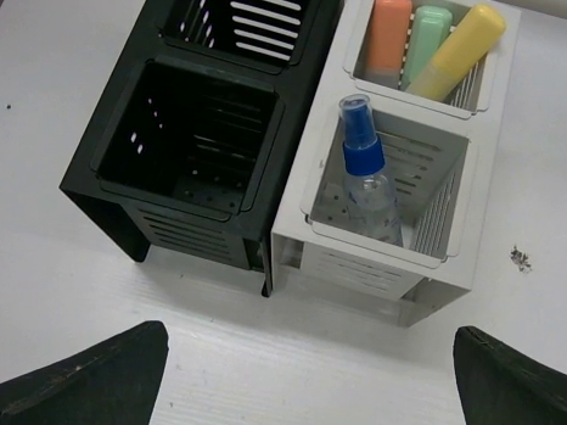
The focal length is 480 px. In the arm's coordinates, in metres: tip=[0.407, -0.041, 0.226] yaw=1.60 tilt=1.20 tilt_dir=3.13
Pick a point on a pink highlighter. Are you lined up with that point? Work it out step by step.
Pink highlighter: pixel (391, 18)
Spot straight below the gripper: (284, 391)
Gap right in the image ≈ 0.053 m
Gap up in the image ≈ 0.212 m
Image right, in the arm's axes = (cos(yaw), sin(yaw)) = (cos(1.60), sin(1.60)) = (-0.029, 1.000)
Image up, in the arm's axes = (-sin(yaw), cos(yaw)) = (-1.000, -0.029)
Move = gap right × image right + gap up × image up = 0.053 × (-0.029, 1.000) + 0.212 × (-1.000, -0.029) = (-0.214, 0.047) m
New position = tip + move = (0.407, -0.041) + (-0.214, 0.047) = (0.193, 0.006) m
Length of the move = √((-0.214)² + 0.047²) = 0.219 m
Lined up (within 0.02 m)? 0.219 ≥ 0.02, so no
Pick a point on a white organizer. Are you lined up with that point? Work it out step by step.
White organizer: pixel (439, 144)
Spot straight below the gripper: (284, 391)
Gap right in the image ≈ 0.082 m
Gap up in the image ≈ 0.131 m
Image right, in the arm's axes = (cos(yaw), sin(yaw)) = (cos(1.60), sin(1.60)) = (-0.029, 1.000)
Image up, in the arm's axes = (-sin(yaw), cos(yaw)) = (-1.000, -0.029)
Move = gap right × image right + gap up × image up = 0.082 × (-0.029, 1.000) + 0.131 × (-1.000, -0.029) = (-0.133, 0.078) m
New position = tip + move = (0.407, -0.041) + (-0.133, 0.078) = (0.274, 0.037) m
Length of the move = √((-0.133)² + 0.078²) = 0.154 m
Lined up (within 0.02 m)? 0.154 ≥ 0.02, so no
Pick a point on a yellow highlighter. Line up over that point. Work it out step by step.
Yellow highlighter: pixel (482, 27)
Spot straight below the gripper: (284, 391)
Gap right in the image ≈ 0.100 m
Gap up in the image ≈ 0.188 m
Image right, in the arm's axes = (cos(yaw), sin(yaw)) = (cos(1.60), sin(1.60)) = (-0.029, 1.000)
Image up, in the arm's axes = (-sin(yaw), cos(yaw)) = (-1.000, -0.029)
Move = gap right × image right + gap up × image up = 0.100 × (-0.029, 1.000) + 0.188 × (-1.000, -0.029) = (-0.191, 0.095) m
New position = tip + move = (0.407, -0.041) + (-0.191, 0.095) = (0.216, 0.054) m
Length of the move = √((-0.191)² + 0.095²) = 0.213 m
Lined up to begin with (within 0.02 m)? 0.213 ≥ 0.02, so no
